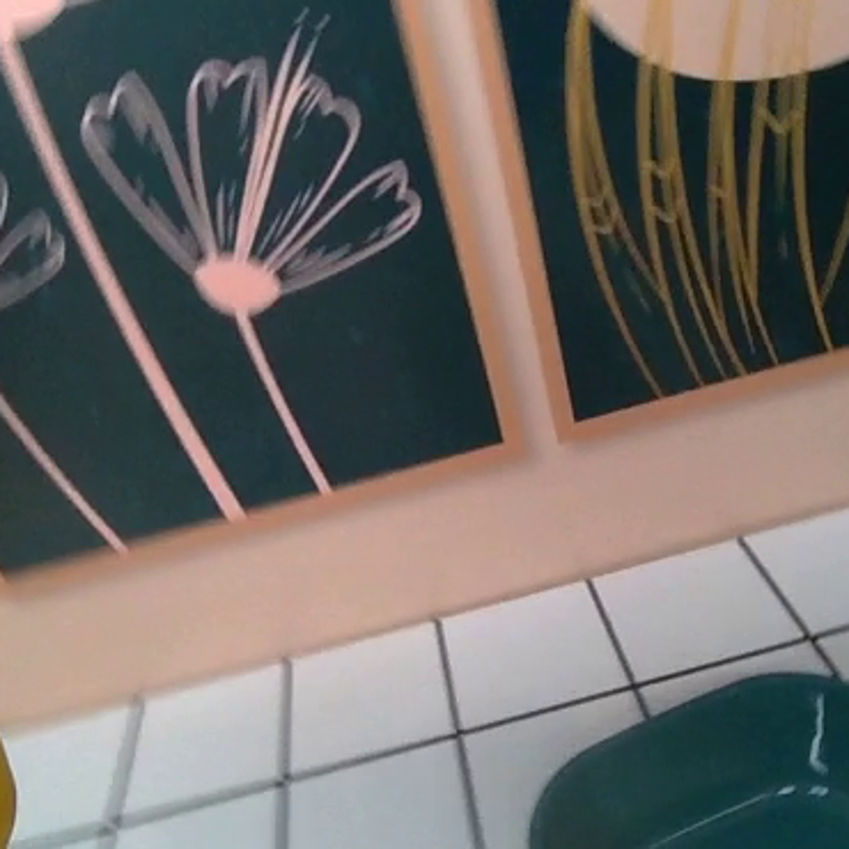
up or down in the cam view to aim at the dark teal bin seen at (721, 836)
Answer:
down
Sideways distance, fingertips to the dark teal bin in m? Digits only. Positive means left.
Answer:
-0.128
